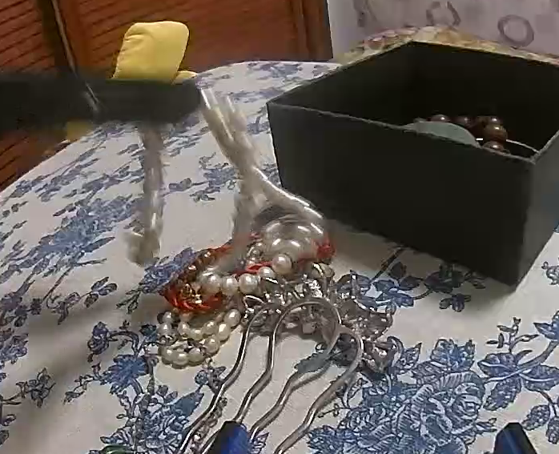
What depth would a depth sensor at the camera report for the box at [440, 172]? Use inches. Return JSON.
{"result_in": 6.9}
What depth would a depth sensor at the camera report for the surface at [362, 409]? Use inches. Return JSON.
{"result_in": 5.8}
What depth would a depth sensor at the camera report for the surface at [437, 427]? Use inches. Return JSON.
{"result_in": 5.4}
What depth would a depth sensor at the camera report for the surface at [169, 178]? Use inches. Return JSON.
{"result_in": 12.6}
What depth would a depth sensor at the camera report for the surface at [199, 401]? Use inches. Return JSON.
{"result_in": 6.5}
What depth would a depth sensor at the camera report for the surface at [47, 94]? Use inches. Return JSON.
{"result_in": 5.0}
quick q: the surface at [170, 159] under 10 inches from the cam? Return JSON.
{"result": false}
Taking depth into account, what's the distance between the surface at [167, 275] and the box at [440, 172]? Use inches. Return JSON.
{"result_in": 5.2}
